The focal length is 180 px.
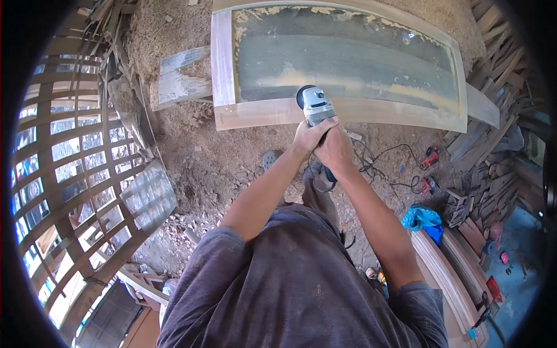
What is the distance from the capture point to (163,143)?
39.85 inches

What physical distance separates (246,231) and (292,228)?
0.125 meters

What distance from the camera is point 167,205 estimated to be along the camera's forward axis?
1.358m

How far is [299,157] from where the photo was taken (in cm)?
41.7

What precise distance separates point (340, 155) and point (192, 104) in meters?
0.869

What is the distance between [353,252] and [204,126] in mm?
1786

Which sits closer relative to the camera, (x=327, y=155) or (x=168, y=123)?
(x=327, y=155)

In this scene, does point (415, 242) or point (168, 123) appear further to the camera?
point (415, 242)

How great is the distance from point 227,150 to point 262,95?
0.505m

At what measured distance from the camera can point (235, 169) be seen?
1.303m

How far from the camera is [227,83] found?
45.5 centimetres

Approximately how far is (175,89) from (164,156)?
841 millimetres

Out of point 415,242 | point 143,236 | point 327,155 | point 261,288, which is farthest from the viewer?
point 415,242

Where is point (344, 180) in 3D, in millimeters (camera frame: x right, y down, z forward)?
(131, -1, 380)

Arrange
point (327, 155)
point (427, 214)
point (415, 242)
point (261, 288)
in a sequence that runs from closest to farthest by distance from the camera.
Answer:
point (261, 288) < point (327, 155) < point (427, 214) < point (415, 242)

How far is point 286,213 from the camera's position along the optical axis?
52.3 centimetres

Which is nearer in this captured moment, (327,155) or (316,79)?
(327,155)

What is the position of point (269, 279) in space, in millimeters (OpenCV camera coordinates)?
(-23, 145, 232)

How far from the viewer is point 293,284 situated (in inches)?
9.07

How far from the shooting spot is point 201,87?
1.489 feet

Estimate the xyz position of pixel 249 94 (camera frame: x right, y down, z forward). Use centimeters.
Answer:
(-19.5, -47.1, 87.7)

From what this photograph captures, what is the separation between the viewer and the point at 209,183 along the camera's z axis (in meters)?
1.328

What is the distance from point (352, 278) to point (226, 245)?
0.723ft
